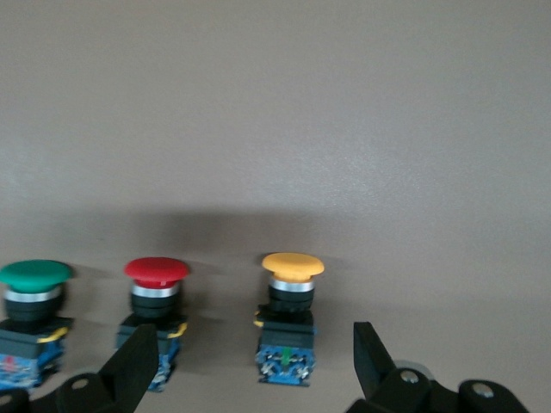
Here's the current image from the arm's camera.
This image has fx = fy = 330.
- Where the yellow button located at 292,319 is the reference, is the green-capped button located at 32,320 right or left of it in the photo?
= left
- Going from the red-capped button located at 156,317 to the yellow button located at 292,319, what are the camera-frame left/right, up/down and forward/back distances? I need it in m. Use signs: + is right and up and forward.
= +0.087, -0.001, -0.002
